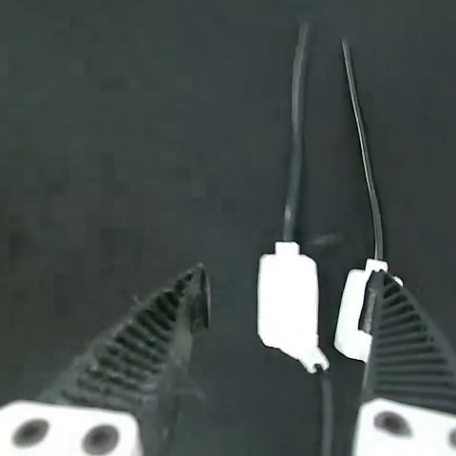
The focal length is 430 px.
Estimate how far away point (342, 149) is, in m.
0.26
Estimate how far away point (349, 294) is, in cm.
25.5
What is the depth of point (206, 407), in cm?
24.5
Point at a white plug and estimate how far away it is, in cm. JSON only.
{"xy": [288, 289], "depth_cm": 24.7}
